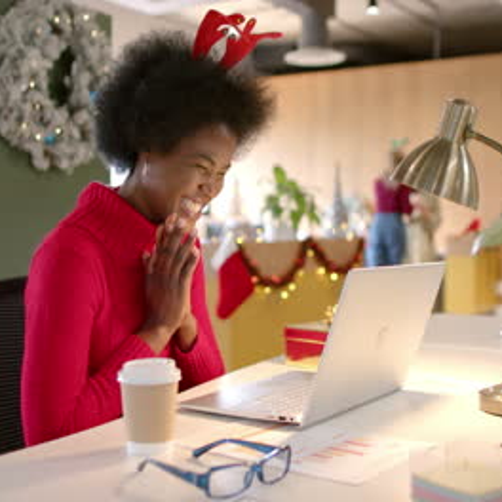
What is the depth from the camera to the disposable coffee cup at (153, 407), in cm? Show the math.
Opposite edges: (147, 358), (159, 455)
Physical span across the line of sight ≈ 12.3 cm
Span in the image = √((159 − 147)² + (455 − 358)²) = 98 px
Focal length ≈ 780 px
Depth = focal length × physical span / span in the image = 780 × 12.3 / 98 = 97.9 cm
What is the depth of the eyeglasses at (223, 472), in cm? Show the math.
Opposite edges: (137, 470), (291, 448)
Physical span across the line of sight ≈ 17.7 cm
Span in the image = √((291 − 137)² + (470 − 448)²) = 156 px
Depth = focal length × physical span / span in the image = 780 × 17.7 / 156 = 88.5 cm
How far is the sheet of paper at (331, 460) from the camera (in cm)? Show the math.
Opposite edges: (250, 439), (409, 457)
Physical span across the line of sight ≈ 20.9 cm
Span in the image = √((409 − 250)² + (457 − 439)²) = 160 px
Depth = focal length × physical span / span in the image = 780 × 20.9 / 160 = 101.9 cm
